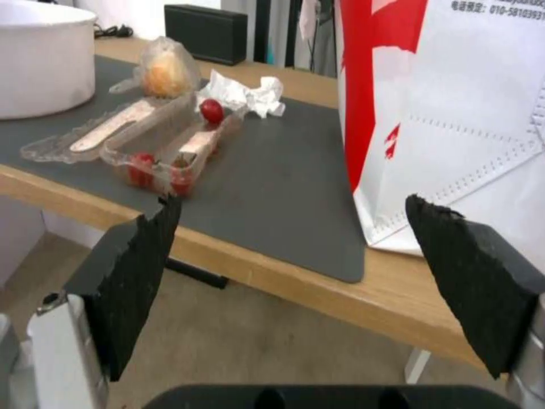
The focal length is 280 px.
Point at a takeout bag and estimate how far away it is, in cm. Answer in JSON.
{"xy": [441, 86], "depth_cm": 20.9}
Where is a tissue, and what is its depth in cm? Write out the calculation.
Position in the image: (261, 100)
Edges: (201, 89), (279, 99)
Apparent size = sqrt((279 - 201)^2 + (99 - 89)^2) = 79 px
True size ≈ 14.6 cm
Distance = focal length * true size / apparent size = 280 * 14.6 / 79 = 51.7 cm
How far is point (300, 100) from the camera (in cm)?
58.4
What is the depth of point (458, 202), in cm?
23.0
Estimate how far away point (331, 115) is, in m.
0.530
